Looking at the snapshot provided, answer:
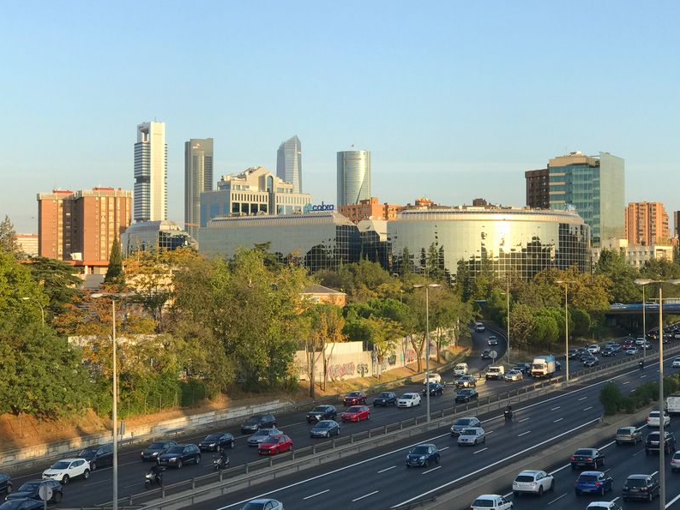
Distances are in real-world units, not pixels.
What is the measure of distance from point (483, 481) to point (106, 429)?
118 feet

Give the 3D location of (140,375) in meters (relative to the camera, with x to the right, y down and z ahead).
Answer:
(-16.09, 9.74, 79.83)

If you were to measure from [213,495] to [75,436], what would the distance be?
2448 centimetres

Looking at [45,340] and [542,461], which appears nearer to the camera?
[542,461]

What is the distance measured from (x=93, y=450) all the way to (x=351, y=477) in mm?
17633

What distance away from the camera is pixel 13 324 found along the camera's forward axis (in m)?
74.5

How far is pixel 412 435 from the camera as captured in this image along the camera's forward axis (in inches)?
2926

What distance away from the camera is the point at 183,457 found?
62.6 metres

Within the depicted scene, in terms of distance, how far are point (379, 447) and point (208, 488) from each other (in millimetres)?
19975

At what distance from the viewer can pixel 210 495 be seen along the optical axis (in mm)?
51808

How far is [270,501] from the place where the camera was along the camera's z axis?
4486 cm

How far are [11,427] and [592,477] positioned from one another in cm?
4132

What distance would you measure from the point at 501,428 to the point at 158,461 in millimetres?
29226

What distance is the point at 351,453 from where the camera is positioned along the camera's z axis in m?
66.3

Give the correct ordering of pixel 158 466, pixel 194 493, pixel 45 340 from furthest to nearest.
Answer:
1. pixel 45 340
2. pixel 158 466
3. pixel 194 493

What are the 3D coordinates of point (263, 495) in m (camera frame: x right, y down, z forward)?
(-4.05, 12.80, 52.59)

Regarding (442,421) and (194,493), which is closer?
(194,493)

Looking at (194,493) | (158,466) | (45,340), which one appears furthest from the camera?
(45,340)

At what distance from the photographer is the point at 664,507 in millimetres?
40554

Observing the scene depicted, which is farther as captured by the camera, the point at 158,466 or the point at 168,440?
the point at 168,440

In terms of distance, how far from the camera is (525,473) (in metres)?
52.3

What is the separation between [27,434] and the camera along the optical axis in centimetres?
7079

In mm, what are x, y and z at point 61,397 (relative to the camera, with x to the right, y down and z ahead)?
(-20206, 10321, 71948)
